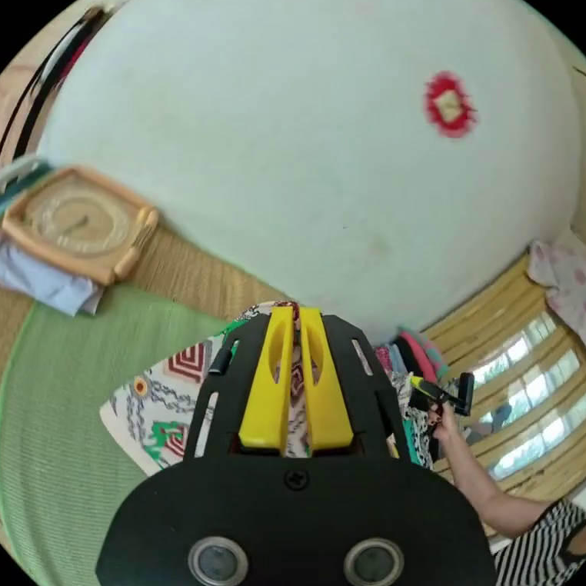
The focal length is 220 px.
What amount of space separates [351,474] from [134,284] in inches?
22.78

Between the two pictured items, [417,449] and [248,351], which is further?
[417,449]

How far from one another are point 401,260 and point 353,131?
0.664 meters

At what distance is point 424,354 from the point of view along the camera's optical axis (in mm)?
1213

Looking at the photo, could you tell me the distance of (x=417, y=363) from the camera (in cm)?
121.7

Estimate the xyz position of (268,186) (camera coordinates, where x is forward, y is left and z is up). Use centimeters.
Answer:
(65.4, 7.9, 34.1)

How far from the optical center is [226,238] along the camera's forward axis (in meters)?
0.755

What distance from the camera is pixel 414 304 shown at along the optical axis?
4.328 feet

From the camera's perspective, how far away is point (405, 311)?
4.444ft

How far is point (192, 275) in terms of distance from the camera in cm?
63.4

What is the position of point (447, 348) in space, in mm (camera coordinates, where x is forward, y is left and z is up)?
(1361, -1175, -394)

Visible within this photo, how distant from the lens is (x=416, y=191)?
0.740 metres

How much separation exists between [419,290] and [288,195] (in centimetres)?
100.8

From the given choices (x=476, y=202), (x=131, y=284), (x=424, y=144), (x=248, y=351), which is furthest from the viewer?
(x=476, y=202)

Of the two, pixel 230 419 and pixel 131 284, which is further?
pixel 131 284

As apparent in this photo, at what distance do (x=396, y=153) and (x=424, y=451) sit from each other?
116.8 cm

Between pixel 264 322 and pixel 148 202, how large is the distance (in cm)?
71.9

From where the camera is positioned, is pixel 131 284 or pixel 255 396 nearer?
pixel 255 396

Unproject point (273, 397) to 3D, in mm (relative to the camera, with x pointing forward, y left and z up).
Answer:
(71, 7, -36)

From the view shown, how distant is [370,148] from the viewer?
601 millimetres

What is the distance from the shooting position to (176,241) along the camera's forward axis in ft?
2.186

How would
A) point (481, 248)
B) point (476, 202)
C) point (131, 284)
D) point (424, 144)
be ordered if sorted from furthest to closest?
1. point (481, 248)
2. point (476, 202)
3. point (424, 144)
4. point (131, 284)

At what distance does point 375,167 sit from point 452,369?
1457 mm
